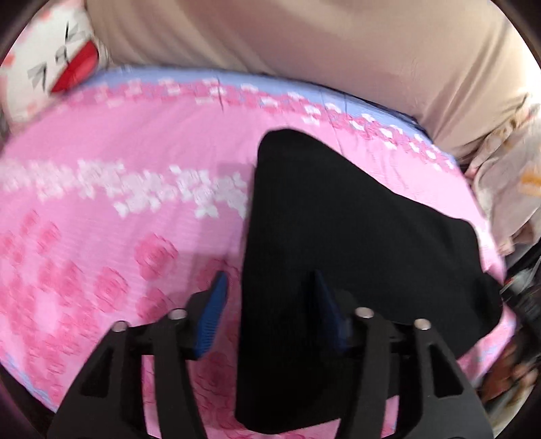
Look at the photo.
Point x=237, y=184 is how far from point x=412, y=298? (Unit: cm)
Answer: 19.7 cm
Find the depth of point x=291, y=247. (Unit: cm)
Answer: 14.1 cm
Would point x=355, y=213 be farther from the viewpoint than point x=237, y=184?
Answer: No
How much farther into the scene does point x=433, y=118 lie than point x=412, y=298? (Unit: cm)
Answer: 27.7 cm
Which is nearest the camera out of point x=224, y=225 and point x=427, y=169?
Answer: Point x=224, y=225
